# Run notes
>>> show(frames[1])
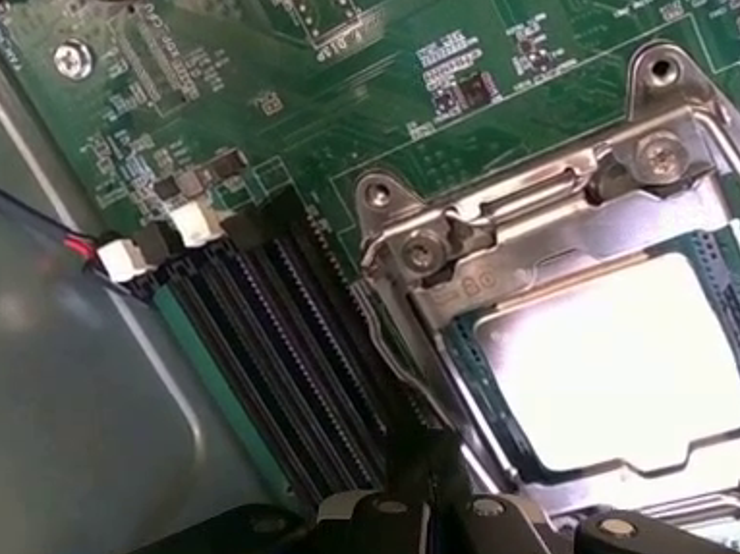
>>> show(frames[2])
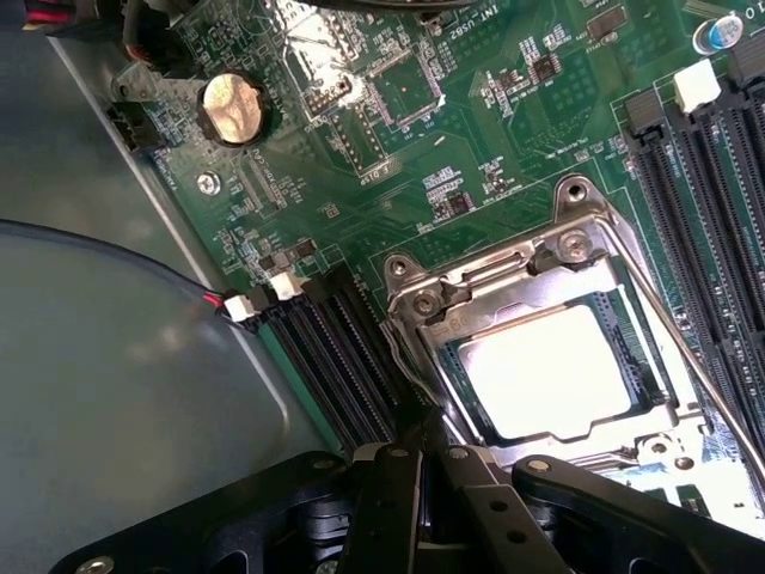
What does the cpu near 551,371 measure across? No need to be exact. roughly 4 cm
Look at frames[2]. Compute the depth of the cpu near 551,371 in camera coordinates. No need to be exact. roughly 14 cm
